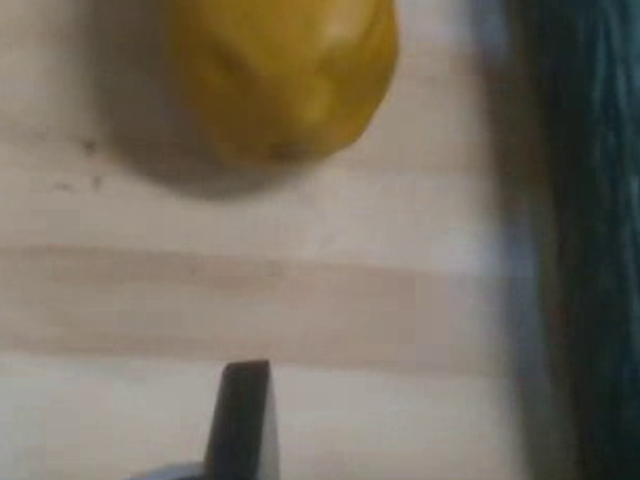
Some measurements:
Taking depth into account, the point at (166, 160) and the point at (496, 143) are 8.0 centimeters apart.
The estimated depth of the point at (418, 175) from the camera is 30.2 centimeters.
Looking through the camera, the point at (361, 376) is about 28.7 centimeters away.
The distance between the camera and the point at (496, 143) comes out to 30.8 centimeters.
